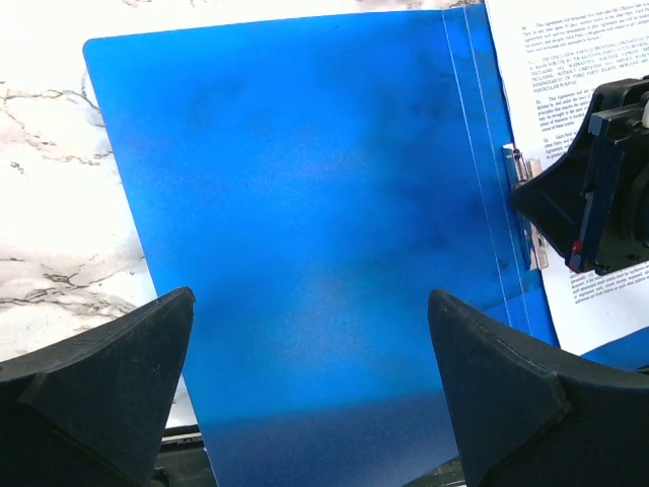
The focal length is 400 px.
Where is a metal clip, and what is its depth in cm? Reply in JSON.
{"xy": [521, 169], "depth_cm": 30.5}
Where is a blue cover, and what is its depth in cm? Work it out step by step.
Pixel: (309, 162)
Endpoints: (155, 282), (506, 207)
Size in pixels = sqrt((506 - 155)^2 + (282 - 207)^2) = 359 px
Real size: about 25.9 cm
Distance = focal length * real size / size in pixels = 400 * 25.9 / 359 = 28.9 cm
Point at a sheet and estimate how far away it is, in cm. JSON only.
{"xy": [560, 48], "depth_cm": 31.3}
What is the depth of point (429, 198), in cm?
29.1
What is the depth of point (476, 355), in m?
0.10
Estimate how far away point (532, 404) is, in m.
0.07
